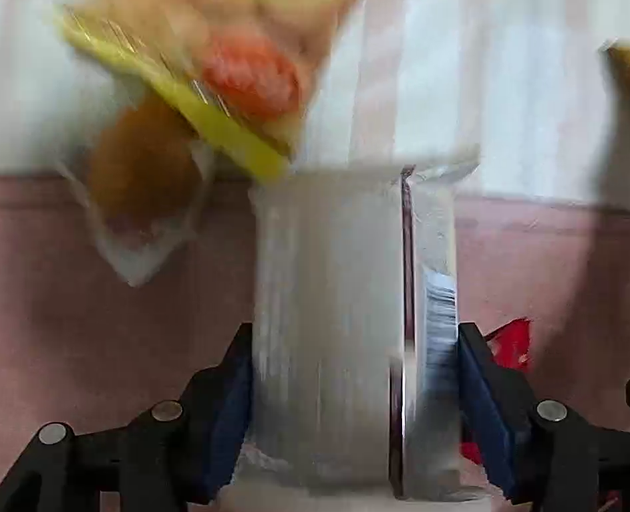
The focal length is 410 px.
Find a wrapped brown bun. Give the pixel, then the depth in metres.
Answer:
(145,170), 0.150 metres

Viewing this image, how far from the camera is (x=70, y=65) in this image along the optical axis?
14.0cm

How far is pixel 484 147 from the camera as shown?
6.94 inches

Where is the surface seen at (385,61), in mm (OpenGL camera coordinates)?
(29, 83, -160)

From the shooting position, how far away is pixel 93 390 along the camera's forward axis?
172mm

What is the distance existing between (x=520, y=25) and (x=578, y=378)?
0.217 meters

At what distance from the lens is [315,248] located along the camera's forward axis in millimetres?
103

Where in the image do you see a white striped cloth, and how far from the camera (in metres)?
(518, 3), 0.159 metres

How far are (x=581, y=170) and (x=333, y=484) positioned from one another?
7.85 inches

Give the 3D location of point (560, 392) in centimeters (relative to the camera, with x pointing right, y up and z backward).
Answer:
(15.2, -9.0, -21.8)

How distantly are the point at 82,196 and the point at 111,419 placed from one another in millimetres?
108

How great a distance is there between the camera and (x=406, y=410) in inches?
3.69

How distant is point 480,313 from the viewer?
7.66 inches

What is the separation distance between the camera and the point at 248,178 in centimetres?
16.4

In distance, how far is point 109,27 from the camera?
5.15 inches

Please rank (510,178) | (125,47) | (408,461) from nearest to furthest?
(408,461) < (125,47) < (510,178)

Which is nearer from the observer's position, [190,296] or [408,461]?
[408,461]

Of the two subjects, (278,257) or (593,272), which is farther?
(593,272)

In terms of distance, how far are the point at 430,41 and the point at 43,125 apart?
0.577 ft
